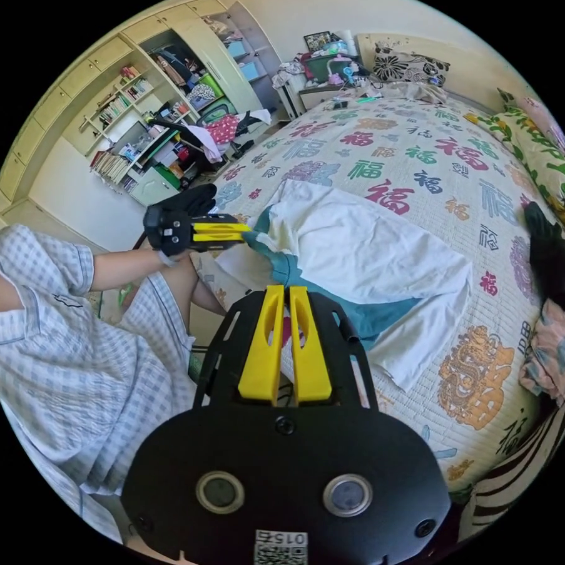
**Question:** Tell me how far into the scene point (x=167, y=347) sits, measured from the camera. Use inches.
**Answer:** The depth of point (x=167, y=347) is 13.5in.

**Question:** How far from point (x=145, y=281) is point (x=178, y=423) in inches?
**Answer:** The distance separating point (x=178, y=423) and point (x=145, y=281) is roughly 21.5in.

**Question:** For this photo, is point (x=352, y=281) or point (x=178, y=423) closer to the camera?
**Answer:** Of point (x=352, y=281) and point (x=178, y=423), the camera is closer to point (x=178, y=423).

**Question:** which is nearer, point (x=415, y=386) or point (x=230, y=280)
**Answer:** In the comparison between point (x=415, y=386) and point (x=230, y=280), the closer to the camera is point (x=415, y=386).

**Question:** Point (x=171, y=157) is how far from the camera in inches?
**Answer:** The range from the camera to point (x=171, y=157) is 67.0in.

